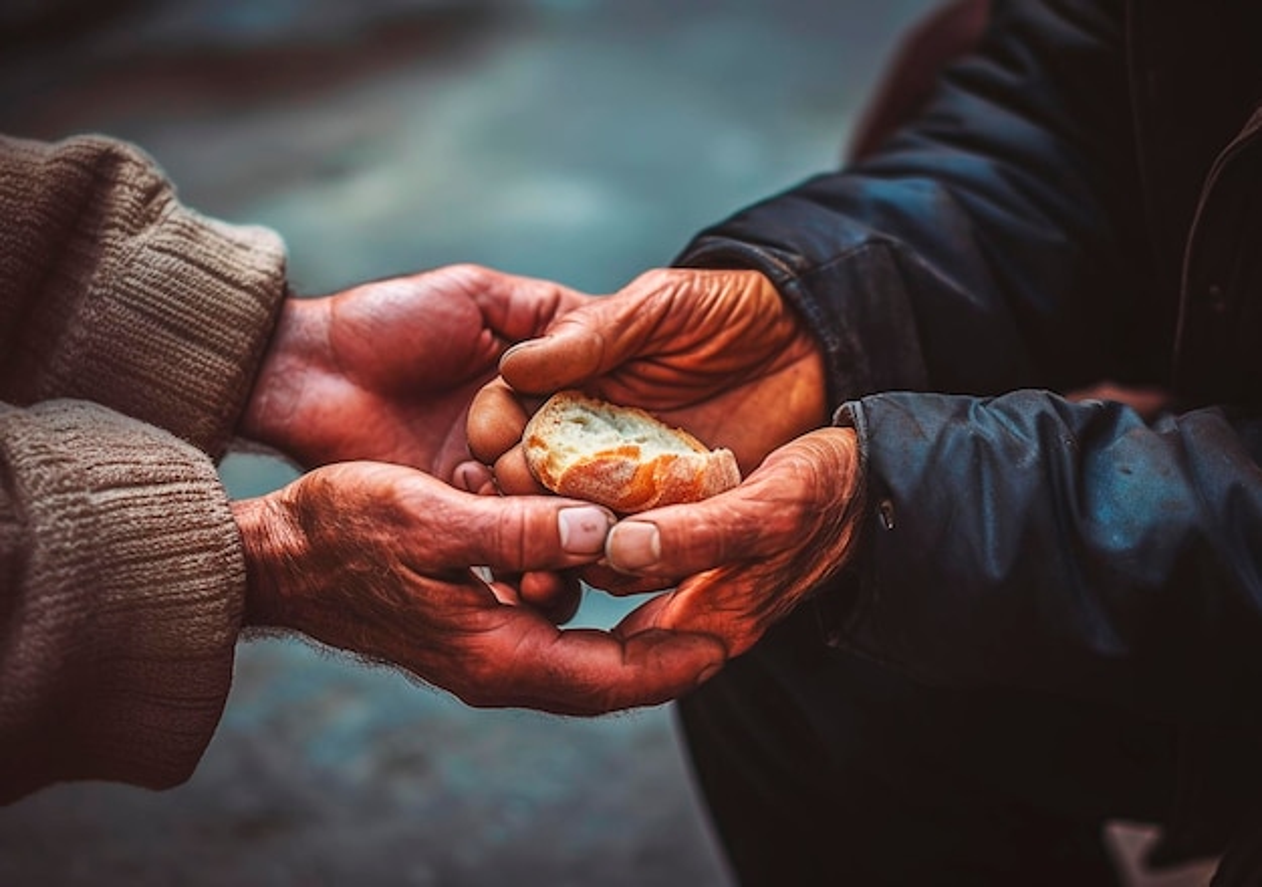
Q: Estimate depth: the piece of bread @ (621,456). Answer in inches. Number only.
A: 28.6
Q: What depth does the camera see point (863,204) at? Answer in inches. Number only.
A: 32.9
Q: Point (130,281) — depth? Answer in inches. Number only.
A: 30.7
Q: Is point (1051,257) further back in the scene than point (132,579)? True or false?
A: true
